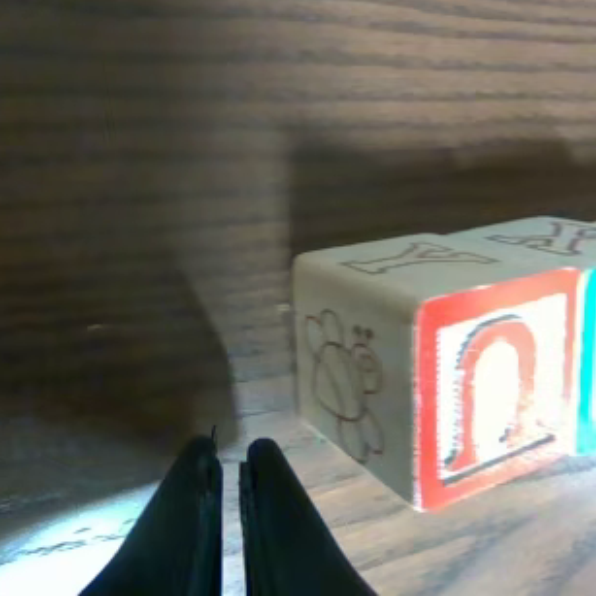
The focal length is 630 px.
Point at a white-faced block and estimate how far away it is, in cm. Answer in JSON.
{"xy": [431, 321], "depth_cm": 7.7}
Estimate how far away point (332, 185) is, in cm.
10.3
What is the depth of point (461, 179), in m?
0.114
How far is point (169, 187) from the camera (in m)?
0.090
